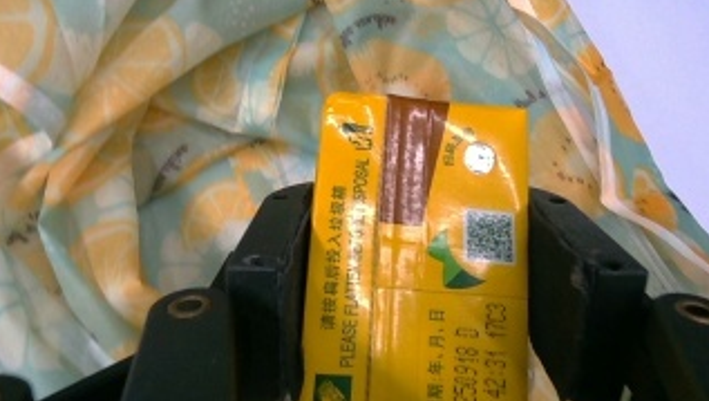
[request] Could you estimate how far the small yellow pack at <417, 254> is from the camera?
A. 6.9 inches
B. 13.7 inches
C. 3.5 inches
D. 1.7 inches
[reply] C.
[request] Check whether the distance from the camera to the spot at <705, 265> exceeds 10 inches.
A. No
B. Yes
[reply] A.
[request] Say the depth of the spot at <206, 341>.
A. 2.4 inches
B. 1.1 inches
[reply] A.
